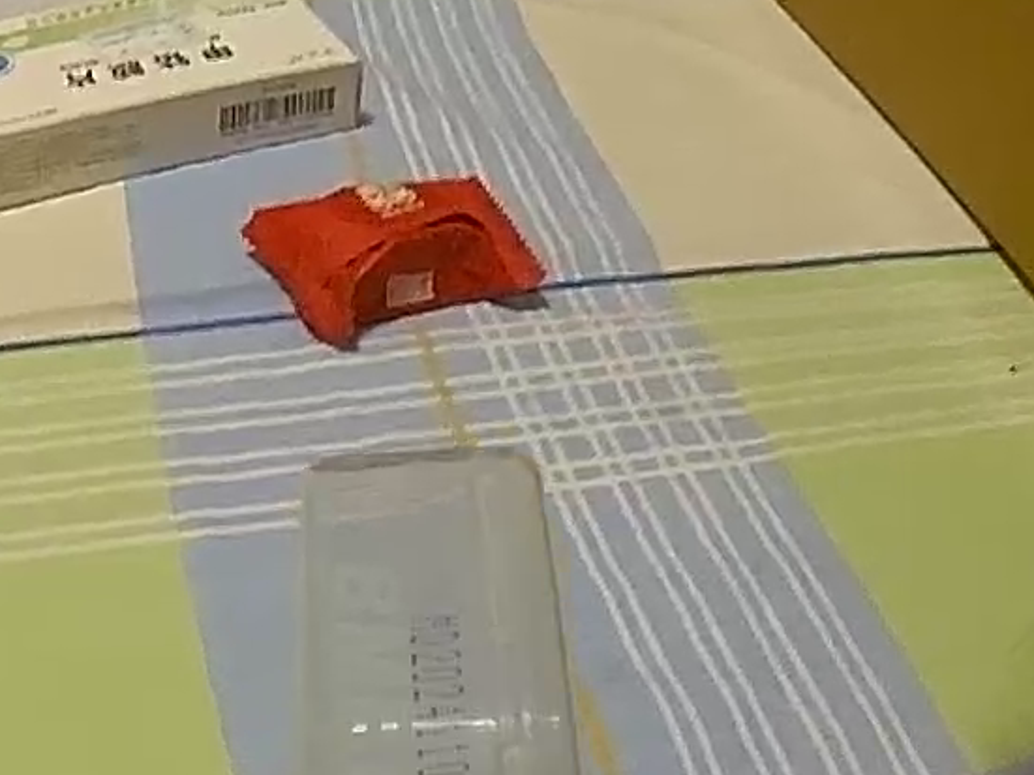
**Does the red packet at (353, 256) stretch wider than 2.3 cm? Answer in JSON.**
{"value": true}

**camera to the white box distance pls
(Unit: centimeters) Answer in JSON.**
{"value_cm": 38.4}

**Estimate the physical length of the red packet at (353, 256) from the picture. (Unit: centimeters) Answer in JSON.**
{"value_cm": 6.3}

**Find the distance between the red packet at (353, 256) and the camera. (Unit: centimeters) Answer in JSON.**
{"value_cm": 34.3}

